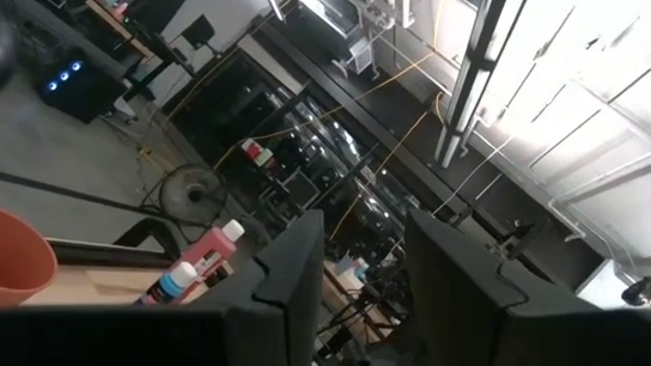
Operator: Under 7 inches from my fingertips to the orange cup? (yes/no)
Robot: No.
